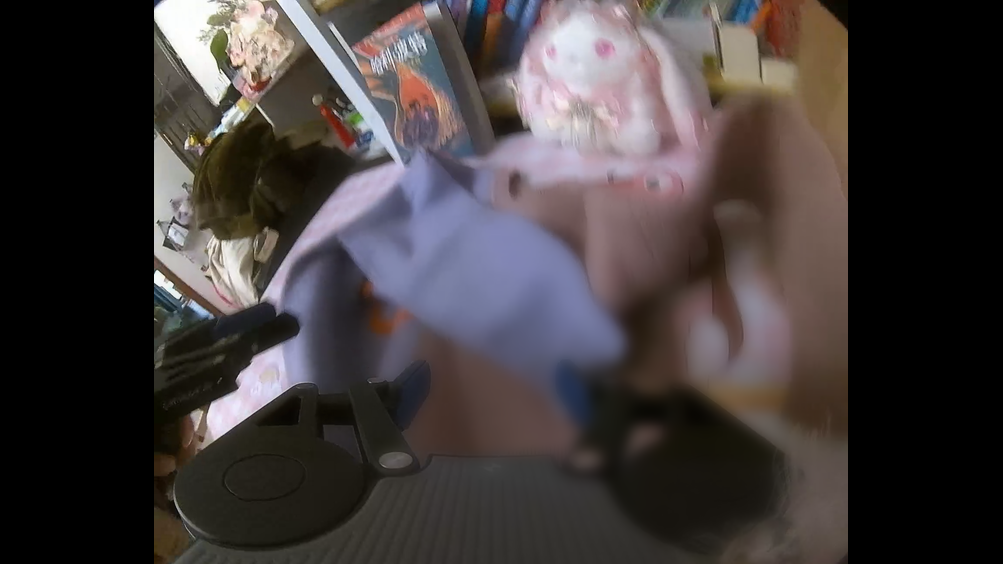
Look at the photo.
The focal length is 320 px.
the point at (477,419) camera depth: 20.3 centimeters
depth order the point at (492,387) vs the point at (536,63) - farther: The point at (536,63)
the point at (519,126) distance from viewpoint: 42.3 centimeters
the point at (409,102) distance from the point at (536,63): 20.0 centimeters
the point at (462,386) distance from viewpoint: 22.2 centimeters
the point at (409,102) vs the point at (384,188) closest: The point at (409,102)
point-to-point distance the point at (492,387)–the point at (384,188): 41.0 centimeters
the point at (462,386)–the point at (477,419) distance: 2.8 centimeters
